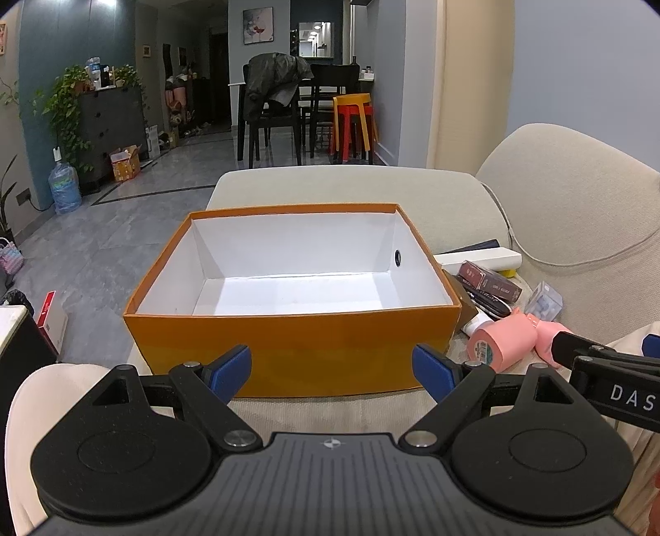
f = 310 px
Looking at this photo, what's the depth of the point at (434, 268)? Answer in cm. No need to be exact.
Approx. 30 cm

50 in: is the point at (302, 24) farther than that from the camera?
Yes

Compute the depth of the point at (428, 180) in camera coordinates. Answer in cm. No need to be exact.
Approx. 72 cm

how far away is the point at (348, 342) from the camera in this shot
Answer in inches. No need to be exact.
Approx. 10 in

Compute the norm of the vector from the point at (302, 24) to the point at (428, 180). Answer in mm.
Approx. 4301 mm

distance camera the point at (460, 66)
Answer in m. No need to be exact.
Approx. 1.43 m

